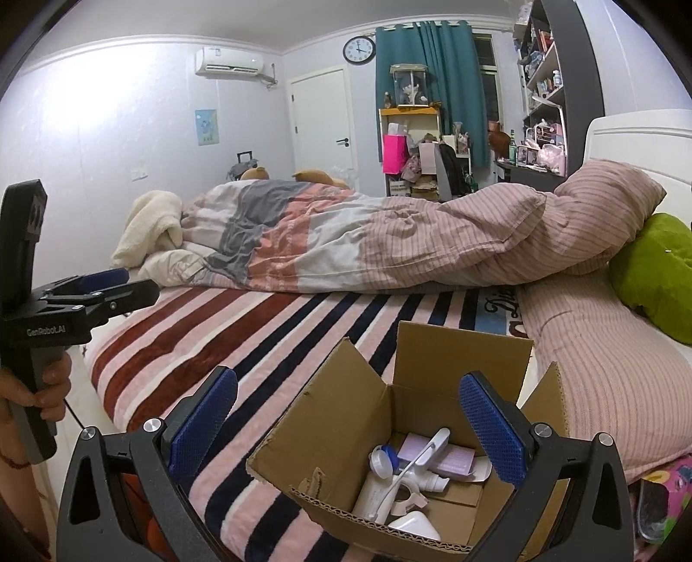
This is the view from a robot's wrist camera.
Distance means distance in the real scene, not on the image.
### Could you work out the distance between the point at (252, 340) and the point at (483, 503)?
About 47 centimetres

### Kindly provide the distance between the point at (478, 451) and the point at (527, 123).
About 282 centimetres

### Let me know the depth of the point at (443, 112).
About 210 centimetres

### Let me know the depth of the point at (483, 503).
About 18 centimetres

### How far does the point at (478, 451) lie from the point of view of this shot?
About 24 centimetres

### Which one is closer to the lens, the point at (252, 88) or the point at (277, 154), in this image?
The point at (252, 88)

